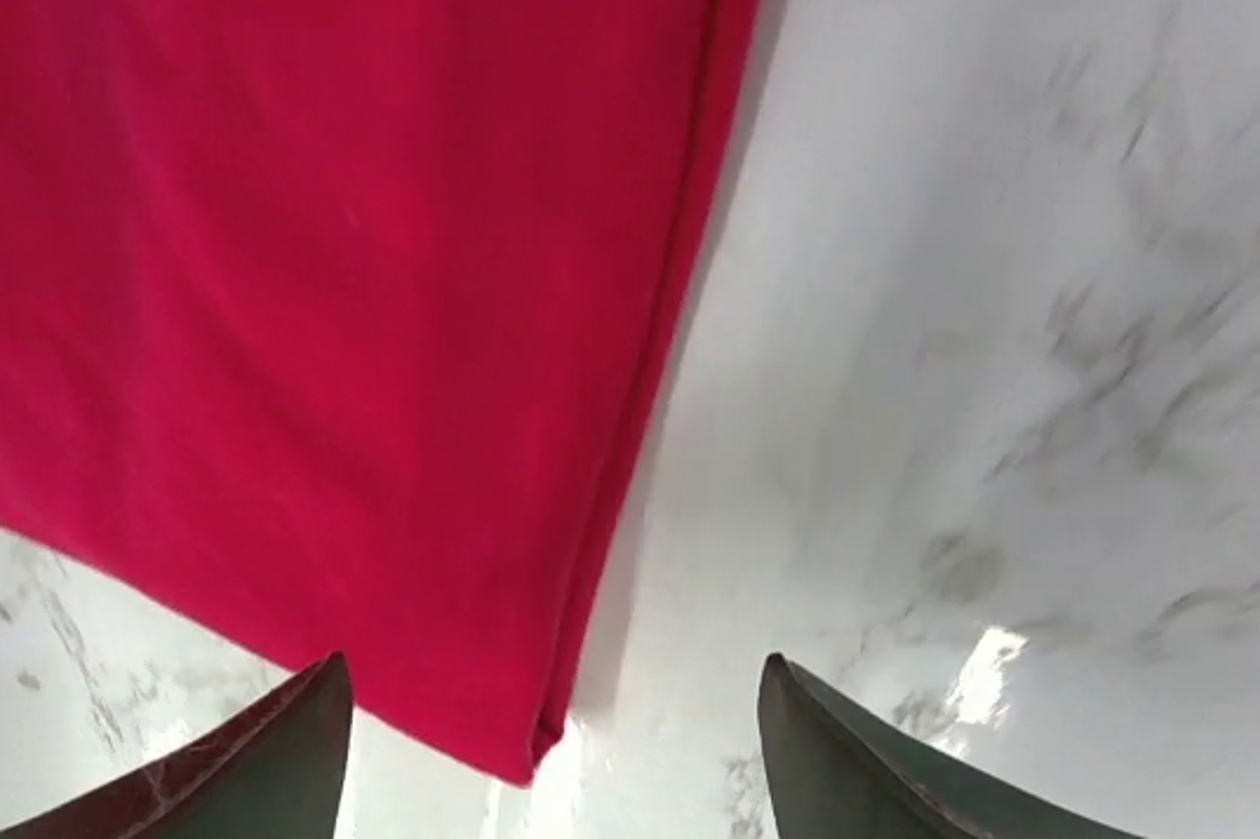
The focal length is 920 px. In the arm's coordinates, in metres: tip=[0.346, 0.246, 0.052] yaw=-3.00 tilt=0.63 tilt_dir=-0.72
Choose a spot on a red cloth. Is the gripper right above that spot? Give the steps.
Red cloth: at (325, 262)
Going straight down, the gripper lands at: (642, 588)
Gap right in the picture: about -0.058 m
Gap up in the picture: about 0.062 m
Picture right, in the arm's axes = (cos(yaw), sin(yaw)) = (cos(-3.00), sin(-3.00)) = (-0.990, -0.141)
Picture up, in the arm's axes = (-sin(yaw), cos(yaw)) = (0.141, -0.990)
Move = gap right * picture right + gap up * picture up = -0.058 * (-0.990, -0.141) + 0.062 * (0.141, -0.990) = (0.066, -0.053) m
Target = tip + move = (0.346, 0.246) + (0.066, -0.053) = (0.412, 0.193) m
Length of the move = sqrt(0.066^2 + (-0.053)^2) = 0.085 m
Lined up (within 0.02 m)? 0.085 >= 0.02, so no
